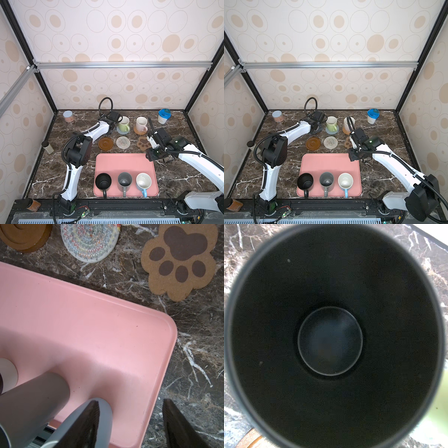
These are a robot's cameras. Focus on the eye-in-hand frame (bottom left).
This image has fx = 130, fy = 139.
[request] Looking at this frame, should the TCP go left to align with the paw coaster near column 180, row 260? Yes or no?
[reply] No.
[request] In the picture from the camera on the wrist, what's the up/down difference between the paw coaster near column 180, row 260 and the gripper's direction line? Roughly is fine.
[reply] Up by 10 centimeters.
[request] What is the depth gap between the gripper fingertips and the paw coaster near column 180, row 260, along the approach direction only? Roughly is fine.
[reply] About 17 centimeters.
